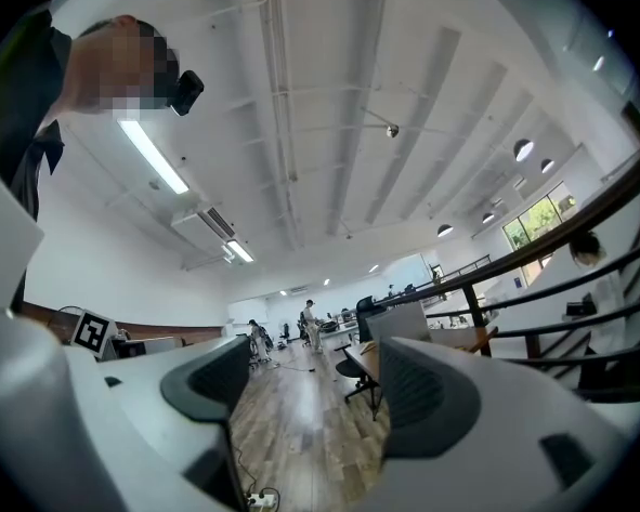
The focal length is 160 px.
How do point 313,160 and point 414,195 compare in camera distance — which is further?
point 414,195

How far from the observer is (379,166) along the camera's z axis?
3402mm

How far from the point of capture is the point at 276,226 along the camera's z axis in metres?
4.051

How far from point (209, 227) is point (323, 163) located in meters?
2.360

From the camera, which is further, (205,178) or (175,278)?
(175,278)

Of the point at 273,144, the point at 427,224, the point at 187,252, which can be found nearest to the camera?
the point at 273,144

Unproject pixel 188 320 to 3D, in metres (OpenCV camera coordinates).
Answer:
(-2.958, 1.481, 2.909)

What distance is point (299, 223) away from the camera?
414.3cm

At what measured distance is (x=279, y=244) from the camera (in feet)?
15.981

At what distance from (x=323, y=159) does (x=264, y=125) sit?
4.303ft

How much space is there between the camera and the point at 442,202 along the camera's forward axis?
16.478ft

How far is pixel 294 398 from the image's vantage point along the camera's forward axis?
1.843 metres

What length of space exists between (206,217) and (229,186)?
28.52 inches

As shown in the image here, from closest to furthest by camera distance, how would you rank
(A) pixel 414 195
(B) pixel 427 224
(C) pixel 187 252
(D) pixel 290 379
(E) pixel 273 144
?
(E) pixel 273 144 → (D) pixel 290 379 → (C) pixel 187 252 → (A) pixel 414 195 → (B) pixel 427 224

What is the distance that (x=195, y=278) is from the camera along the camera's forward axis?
11.758ft

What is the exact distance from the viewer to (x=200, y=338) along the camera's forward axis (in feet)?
10.417

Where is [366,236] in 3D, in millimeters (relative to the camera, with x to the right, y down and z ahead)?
(1630, -682, 5587)

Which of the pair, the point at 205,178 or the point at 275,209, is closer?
the point at 205,178

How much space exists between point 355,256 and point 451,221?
4507mm

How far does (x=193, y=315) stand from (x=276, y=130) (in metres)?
4.155

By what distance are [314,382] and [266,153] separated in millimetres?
3809

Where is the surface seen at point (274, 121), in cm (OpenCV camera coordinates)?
(-56.2, -173.3, 170.4)

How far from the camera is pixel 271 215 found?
360.6 centimetres
